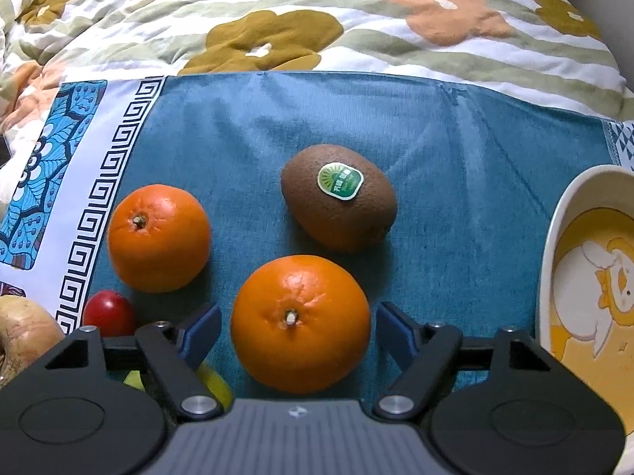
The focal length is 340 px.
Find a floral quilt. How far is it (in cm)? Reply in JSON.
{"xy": [292, 10], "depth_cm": 55.2}
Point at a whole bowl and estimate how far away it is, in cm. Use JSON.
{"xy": [562, 221], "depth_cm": 14.1}
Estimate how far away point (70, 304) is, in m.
0.184
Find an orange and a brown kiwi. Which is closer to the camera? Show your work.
Orange: pixel (300, 323), depth ≈ 11.4 cm
Brown kiwi: pixel (339, 198), depth ≈ 15.5 cm
Depths: 11.4 < 15.5
Closer to the camera: orange
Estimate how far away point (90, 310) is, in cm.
15.8
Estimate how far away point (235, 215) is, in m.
0.196
